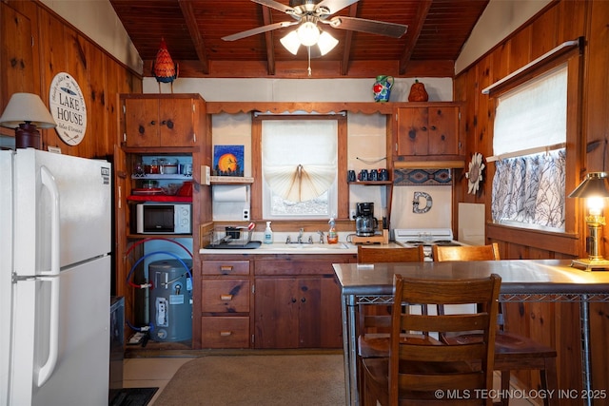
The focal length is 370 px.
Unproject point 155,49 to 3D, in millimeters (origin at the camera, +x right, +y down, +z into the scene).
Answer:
(-1455, -1496, 3574)

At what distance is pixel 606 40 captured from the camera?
1830mm

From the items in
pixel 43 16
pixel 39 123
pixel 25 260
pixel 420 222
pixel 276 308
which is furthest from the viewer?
pixel 420 222

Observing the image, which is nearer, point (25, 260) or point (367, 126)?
point (25, 260)

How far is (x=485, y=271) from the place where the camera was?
1784 mm

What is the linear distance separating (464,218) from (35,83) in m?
3.54

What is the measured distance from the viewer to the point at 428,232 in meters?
3.64

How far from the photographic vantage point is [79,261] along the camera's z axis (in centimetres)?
179

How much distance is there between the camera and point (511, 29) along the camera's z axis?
2674 millimetres

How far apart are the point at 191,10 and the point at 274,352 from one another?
116 inches

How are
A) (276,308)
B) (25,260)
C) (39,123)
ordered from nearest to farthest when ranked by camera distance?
(25,260), (39,123), (276,308)

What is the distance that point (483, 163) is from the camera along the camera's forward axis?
3.10 meters

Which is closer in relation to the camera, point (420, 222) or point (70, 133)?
point (70, 133)

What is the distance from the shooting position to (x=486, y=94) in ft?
10.1

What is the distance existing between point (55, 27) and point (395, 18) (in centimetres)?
263

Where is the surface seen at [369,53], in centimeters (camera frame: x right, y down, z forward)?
(64, -148, 362)

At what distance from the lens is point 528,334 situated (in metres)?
2.47

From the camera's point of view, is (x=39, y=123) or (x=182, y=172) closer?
(x=39, y=123)

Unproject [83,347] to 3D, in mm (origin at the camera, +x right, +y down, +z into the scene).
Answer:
(-1100, 719, 1819)

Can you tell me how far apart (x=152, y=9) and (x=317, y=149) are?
6.28 feet

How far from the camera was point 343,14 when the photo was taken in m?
3.21

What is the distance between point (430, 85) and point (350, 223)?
5.39 ft

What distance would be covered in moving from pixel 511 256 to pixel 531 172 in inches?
25.9
